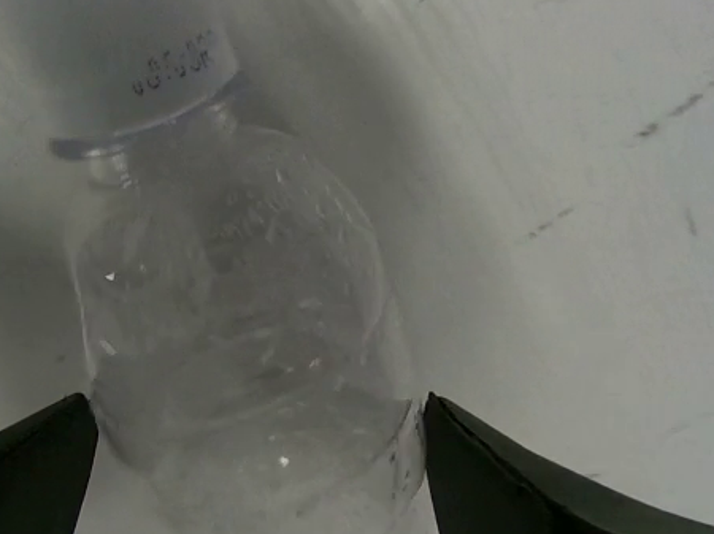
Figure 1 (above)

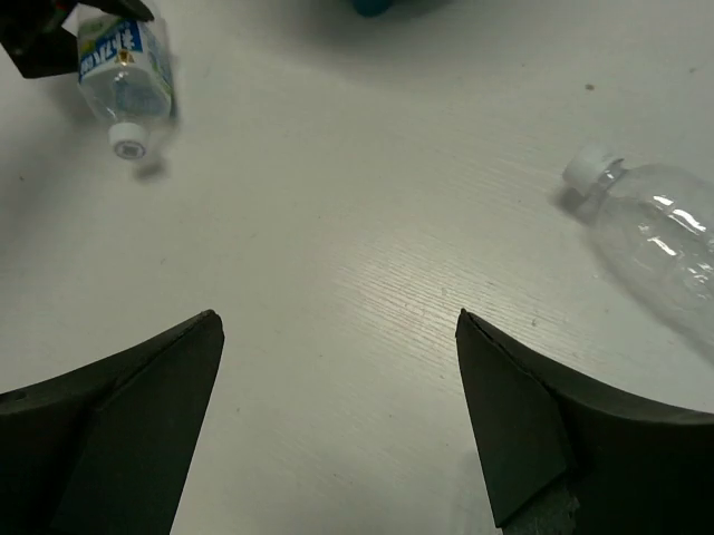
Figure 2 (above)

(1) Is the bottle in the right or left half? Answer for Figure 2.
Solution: left
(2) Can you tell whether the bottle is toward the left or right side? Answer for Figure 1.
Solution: left
